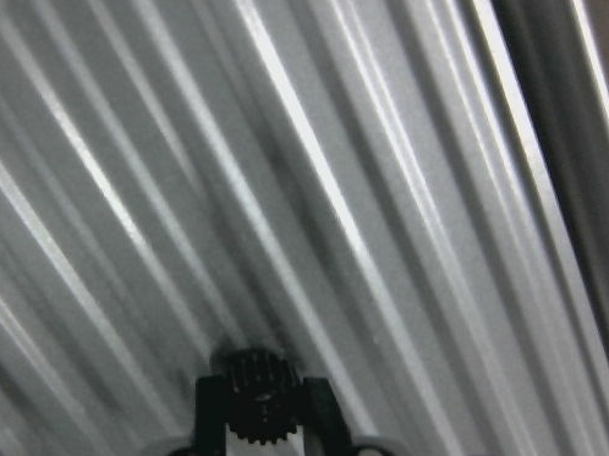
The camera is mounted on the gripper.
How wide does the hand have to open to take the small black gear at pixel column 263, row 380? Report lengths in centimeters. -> 1.7
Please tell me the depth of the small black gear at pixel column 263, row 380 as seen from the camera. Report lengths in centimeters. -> 14.8
